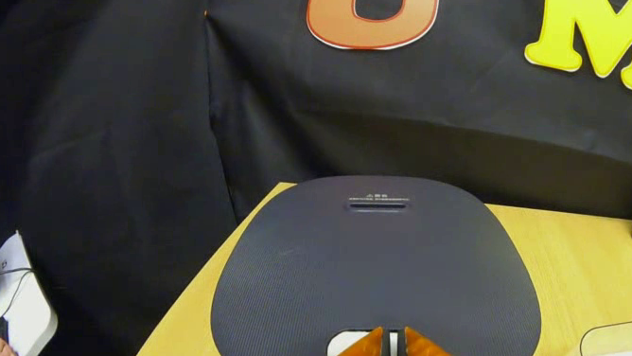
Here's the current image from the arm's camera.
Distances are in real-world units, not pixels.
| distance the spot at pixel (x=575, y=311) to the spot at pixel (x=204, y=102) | 87.3 centimeters |
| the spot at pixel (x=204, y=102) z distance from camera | 69.6 centimeters |
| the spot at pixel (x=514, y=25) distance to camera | 36.8 centimeters |
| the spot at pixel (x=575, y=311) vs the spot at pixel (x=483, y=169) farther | the spot at pixel (x=483, y=169) |
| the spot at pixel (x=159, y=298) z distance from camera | 72.0 centimeters |
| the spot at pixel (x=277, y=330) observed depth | 16.0 centimeters |
